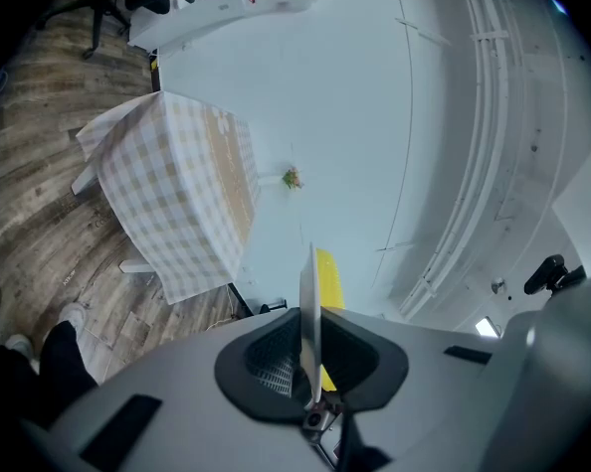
**Question:** Which object, the spot at (294, 303) or the spot at (431, 157), has more distance to the camera?
**Answer:** The spot at (294, 303) is the more distant one.

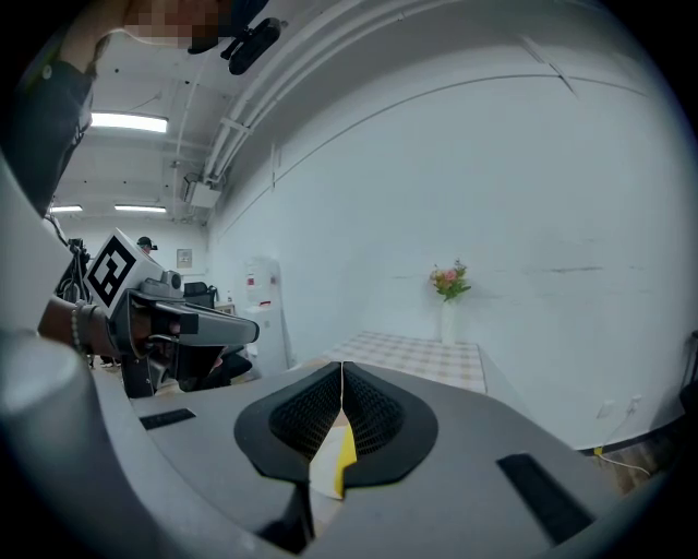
**Question:** Which object, the spot at (372, 331) or the spot at (260, 306), has more distance to the camera?
**Answer:** The spot at (260, 306) is the more distant one.

